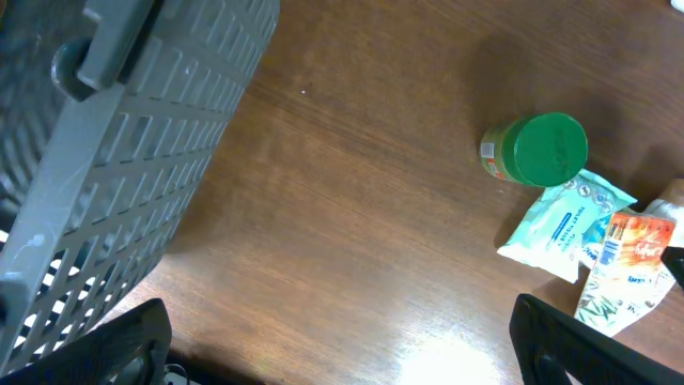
Measure how far the basket at (118, 160) sits above or below the gripper's centerline in the wrist view.

Looks like 0.012 m up.

Along the approach vector, what's the offset from the TCP to the basket at (118, 160)?

0.087 m from the fingertips.

I need to line up with the basket at (118, 160). How far sideways?

0.110 m left.

